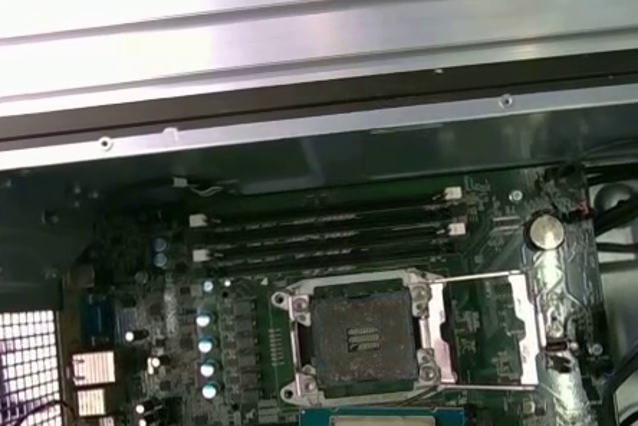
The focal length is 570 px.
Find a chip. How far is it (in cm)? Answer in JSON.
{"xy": [365, 343], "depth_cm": 33.3}
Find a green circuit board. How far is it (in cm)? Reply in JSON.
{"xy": [164, 281], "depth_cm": 34.0}
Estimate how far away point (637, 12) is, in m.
0.360
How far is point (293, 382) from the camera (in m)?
0.333
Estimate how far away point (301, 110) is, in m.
0.193
